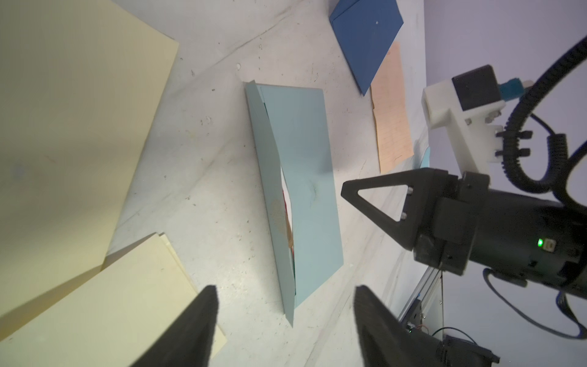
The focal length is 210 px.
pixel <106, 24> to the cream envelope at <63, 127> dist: 2.4 in
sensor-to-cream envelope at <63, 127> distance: 4.4 in
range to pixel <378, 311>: 3.0 in
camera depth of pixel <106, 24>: 4.8 in
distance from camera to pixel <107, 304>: 4.9 in
